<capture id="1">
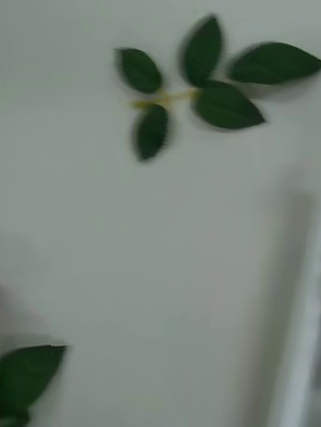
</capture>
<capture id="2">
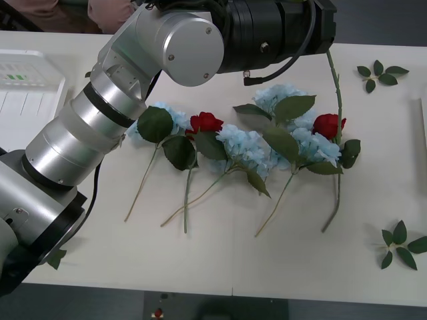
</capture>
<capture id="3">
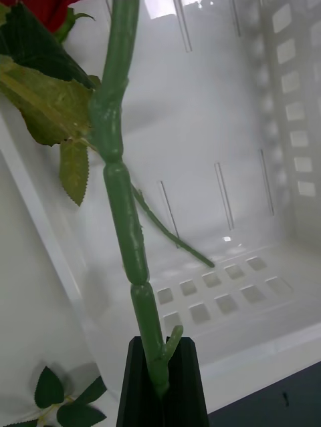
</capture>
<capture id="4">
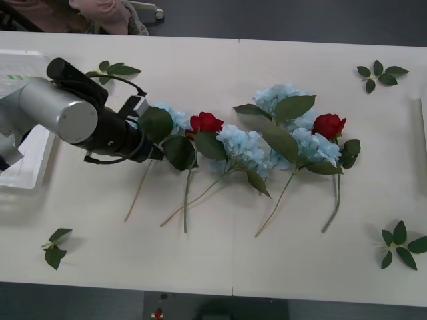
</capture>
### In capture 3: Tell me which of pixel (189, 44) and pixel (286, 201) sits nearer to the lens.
Pixel (189, 44).

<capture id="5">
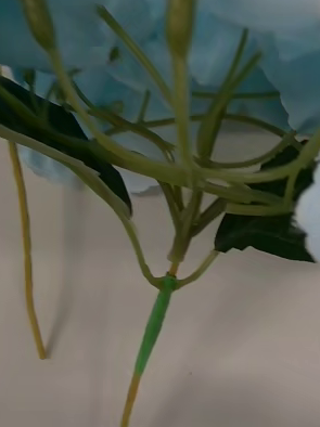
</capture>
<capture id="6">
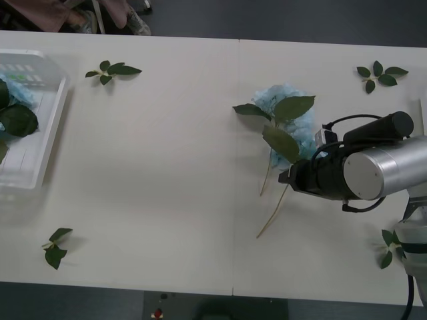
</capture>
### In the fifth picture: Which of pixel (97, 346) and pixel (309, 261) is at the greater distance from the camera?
Pixel (97, 346).

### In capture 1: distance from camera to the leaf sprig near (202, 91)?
13.2 inches.

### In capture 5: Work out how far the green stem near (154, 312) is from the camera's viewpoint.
6.6 inches.

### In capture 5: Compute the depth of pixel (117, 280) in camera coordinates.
6.8 inches.

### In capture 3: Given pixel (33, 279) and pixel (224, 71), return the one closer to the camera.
Pixel (224, 71).

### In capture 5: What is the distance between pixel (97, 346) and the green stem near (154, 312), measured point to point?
1.3 inches.

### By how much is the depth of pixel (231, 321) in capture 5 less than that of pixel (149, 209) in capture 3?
4.0 inches.

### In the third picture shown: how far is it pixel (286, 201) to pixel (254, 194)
1.5 inches.

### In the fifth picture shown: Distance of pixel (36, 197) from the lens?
6.8 inches.

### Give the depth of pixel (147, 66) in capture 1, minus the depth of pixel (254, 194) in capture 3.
2.6 inches.

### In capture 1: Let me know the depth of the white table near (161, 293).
13.0 inches.

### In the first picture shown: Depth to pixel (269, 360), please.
12.4 inches.

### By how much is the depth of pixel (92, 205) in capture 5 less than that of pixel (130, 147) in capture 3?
3.1 inches.

